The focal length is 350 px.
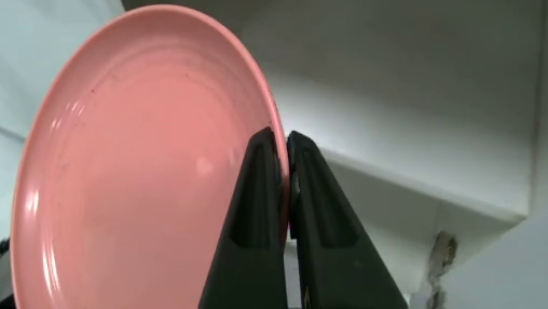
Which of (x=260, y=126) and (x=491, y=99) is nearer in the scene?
(x=260, y=126)

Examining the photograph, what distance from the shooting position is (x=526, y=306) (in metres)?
0.255

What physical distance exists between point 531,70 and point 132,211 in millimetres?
373

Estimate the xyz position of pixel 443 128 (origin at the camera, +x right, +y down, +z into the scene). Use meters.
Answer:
(0.156, -0.024, 0.333)

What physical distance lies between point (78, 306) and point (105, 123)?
0.292ft

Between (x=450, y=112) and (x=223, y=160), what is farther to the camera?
(x=450, y=112)

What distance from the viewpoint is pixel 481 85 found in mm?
341

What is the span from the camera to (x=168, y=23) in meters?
0.154

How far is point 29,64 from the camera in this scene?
0.491 metres

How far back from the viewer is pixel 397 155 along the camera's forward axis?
0.332 m

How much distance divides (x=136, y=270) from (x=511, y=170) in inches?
12.25

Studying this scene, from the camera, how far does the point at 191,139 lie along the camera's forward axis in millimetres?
153

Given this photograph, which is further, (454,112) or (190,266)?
(454,112)

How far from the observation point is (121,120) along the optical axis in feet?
0.568

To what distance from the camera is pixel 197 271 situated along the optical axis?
0.143 m

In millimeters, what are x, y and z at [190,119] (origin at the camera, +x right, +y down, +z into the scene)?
(-38, -15, 154)

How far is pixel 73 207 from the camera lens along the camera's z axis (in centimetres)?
17.7

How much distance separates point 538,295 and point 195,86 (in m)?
0.262

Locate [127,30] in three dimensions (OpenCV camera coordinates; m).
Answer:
(-0.071, -0.059, 0.165)

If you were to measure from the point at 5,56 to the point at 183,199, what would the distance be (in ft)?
1.749

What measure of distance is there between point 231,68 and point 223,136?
28 mm
